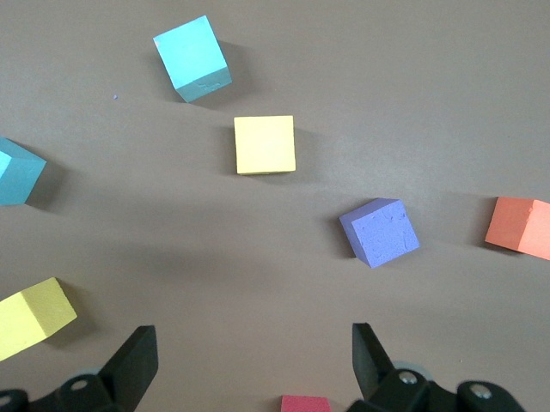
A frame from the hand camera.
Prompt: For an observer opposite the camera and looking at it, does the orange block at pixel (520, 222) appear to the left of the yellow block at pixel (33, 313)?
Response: Yes.

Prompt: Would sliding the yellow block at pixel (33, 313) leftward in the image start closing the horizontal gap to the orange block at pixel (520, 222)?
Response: No.

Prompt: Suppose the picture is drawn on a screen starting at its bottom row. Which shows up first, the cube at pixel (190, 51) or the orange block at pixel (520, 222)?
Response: The orange block.

